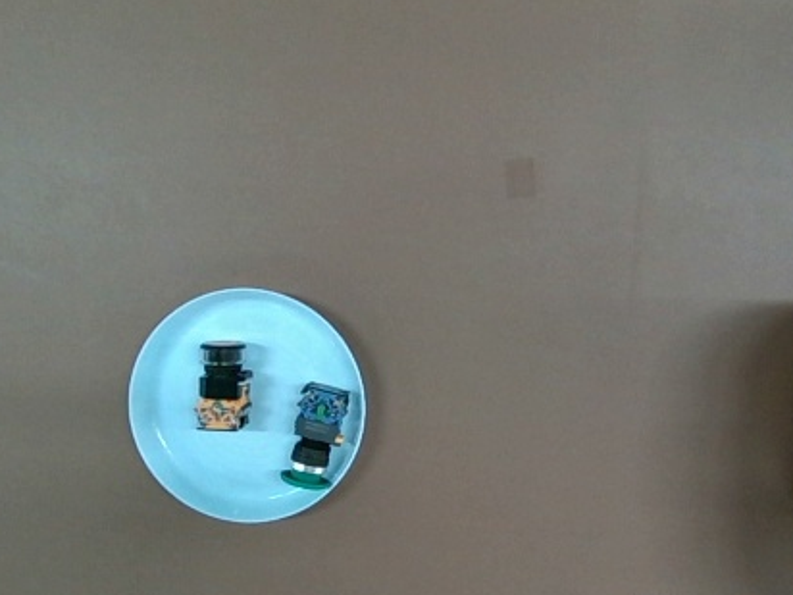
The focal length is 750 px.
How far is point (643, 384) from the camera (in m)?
0.59
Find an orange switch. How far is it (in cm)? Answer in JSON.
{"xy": [222, 389], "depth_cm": 56.3}
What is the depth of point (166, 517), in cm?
60.4
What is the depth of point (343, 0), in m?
0.57
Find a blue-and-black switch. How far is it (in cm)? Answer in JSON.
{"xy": [318, 430], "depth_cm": 56.8}
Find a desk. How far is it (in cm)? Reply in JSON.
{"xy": [511, 81], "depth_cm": 57.4}
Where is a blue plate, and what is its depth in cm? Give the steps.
Pixel: (174, 438)
Endpoints: (127, 406), (364, 406)
Apparent size = 364 - 127 = 237 px
Physical size ~ 18.5 cm
Depth = focal length * physical size / apparent size = 750 * 18.5 / 237 = 58.5 cm
